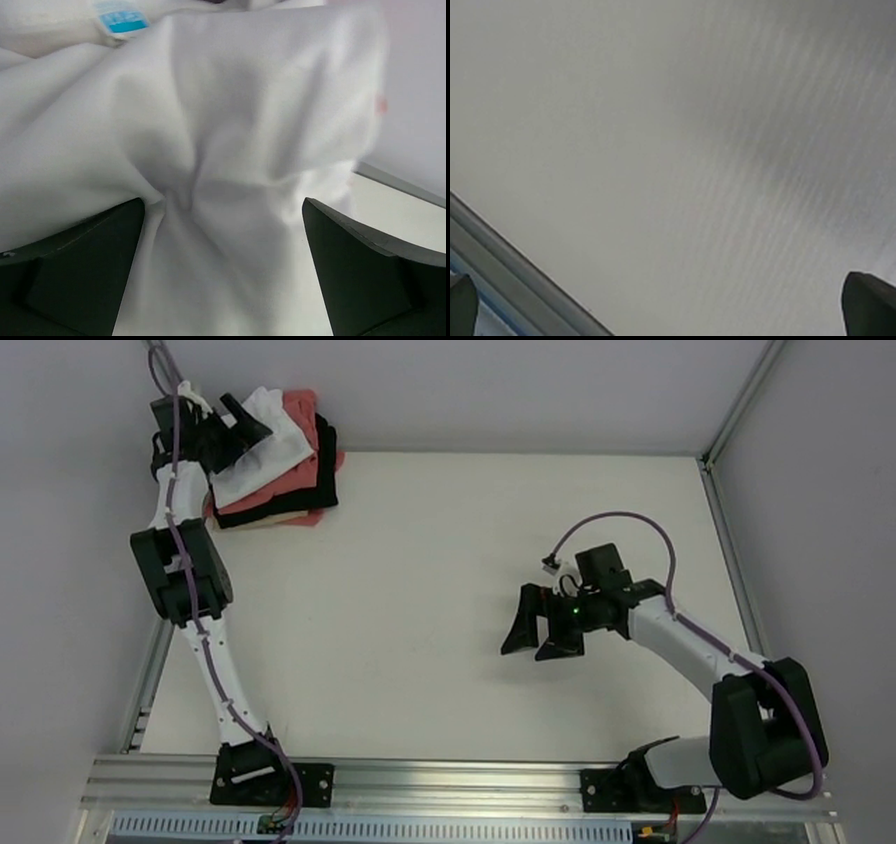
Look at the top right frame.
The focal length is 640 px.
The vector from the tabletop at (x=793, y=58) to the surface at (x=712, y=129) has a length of 0.043m.
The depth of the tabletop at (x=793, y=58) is 0.195m.
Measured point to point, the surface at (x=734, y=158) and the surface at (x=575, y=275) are 0.139m apart.
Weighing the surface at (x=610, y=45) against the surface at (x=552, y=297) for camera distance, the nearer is the surface at (x=610, y=45).
